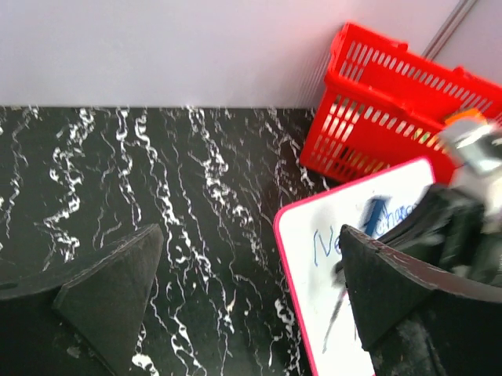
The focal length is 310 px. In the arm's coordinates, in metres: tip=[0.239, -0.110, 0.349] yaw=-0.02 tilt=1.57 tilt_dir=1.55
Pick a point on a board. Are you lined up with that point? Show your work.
Board: at (307, 225)
Spot straight below the gripper: (183, 367)
Offset right in the picture ~ 0.123 m
Offset up in the picture ~ 0.142 m
Picture right, in the arm's axes = (cos(yaw), sin(yaw)) = (cos(-0.02), sin(-0.02)) = (1.000, -0.020)
Picture up, in the arm's axes = (-sin(yaw), cos(yaw)) = (0.020, 1.000)
Move = offset right * picture right + offset up * picture up = 0.123 * (1.000, -0.020) + 0.142 * (0.020, 1.000) = (0.126, 0.140) m
Target = tip + move = (0.239, -0.110) + (0.126, 0.140) = (0.365, 0.030) m
Distance to move = sqrt(0.126**2 + 0.140**2) = 0.188 m
Lined up (within 0.02 m)? 0.188 >= 0.02, so no
